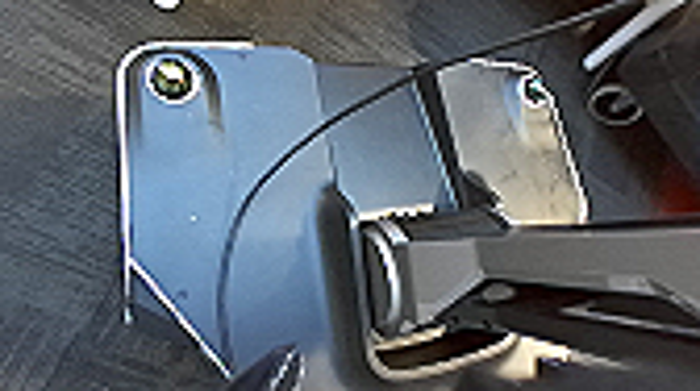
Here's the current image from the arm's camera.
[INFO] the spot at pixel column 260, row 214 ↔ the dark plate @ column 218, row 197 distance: 0.048m.
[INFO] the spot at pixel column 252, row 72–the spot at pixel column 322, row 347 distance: 0.334m.
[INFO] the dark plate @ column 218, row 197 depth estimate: 0.405m.
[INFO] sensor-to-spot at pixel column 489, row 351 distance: 0.446m.
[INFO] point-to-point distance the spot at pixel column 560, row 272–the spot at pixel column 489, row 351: 0.259m.
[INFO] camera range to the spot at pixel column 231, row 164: 0.420m.
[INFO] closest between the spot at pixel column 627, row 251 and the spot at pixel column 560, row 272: The spot at pixel column 627, row 251.
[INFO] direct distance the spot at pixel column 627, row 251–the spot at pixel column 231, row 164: 0.363m.
